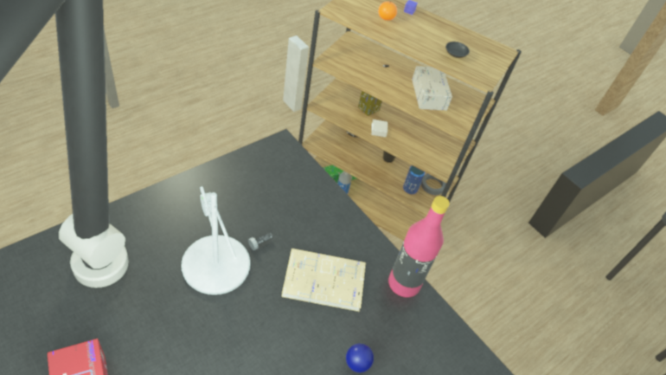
What's the as-the-crow-flies distance from the book @ (324,280) to the ball @ (360,358), in metres?
0.21 m

Next: depth of pixel (115,112) minus depth of the book @ (324,280). Report lengths in metres.
1.49 m

I want to know how far the ball @ (360,358) is from the camera. Report lengths in metres.
1.11 m

Along the viewing direction, how far away is pixel (201,274), in metres?
1.23 m

How do pixel (317,275) and pixel (107,72) compare, which is closer to the camera?
Pixel (317,275)

From pixel (107,72), how far is the bottle @ (419,251), in metres?
2.02 m

Give me the depth of the bottle @ (419,251). Report lengths in metres.
1.15 m

